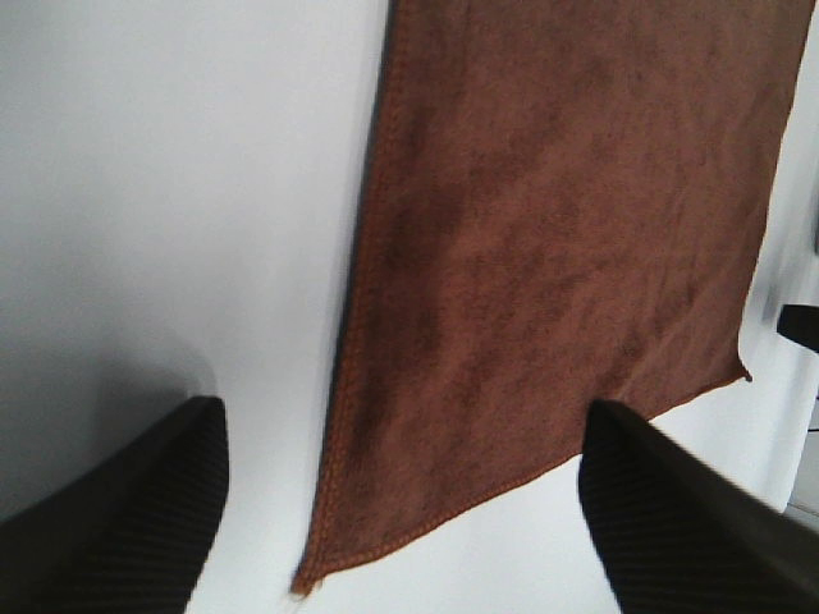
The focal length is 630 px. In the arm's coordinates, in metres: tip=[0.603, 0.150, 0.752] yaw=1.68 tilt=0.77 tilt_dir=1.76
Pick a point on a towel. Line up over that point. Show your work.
Towel: pixel (563, 256)
Spot straight below the gripper: (311, 390)
Error right in the image ≈ 0.104 m
Error up in the image ≈ 0.013 m
Image right, in the arm's axes = (cos(yaw), sin(yaw)) = (cos(1.68), sin(1.68)) = (-0.109, 0.994)
Image up, in the arm's axes = (-sin(yaw), cos(yaw)) = (-0.994, -0.109)
Move = error right × image right + error up × image up = 0.104 × (-0.109, 0.994) + 0.013 × (-0.994, -0.109) = (-0.024, 0.102) m
Target = tip + move = (0.603, 0.150) + (-0.024, 0.102) = (0.579, 0.252) m
Distance to move = √((-0.024)² + 0.102²) = 0.105 m
Lined up to begin with (within 0.02 m)? 0.105 ≥ 0.02, so no
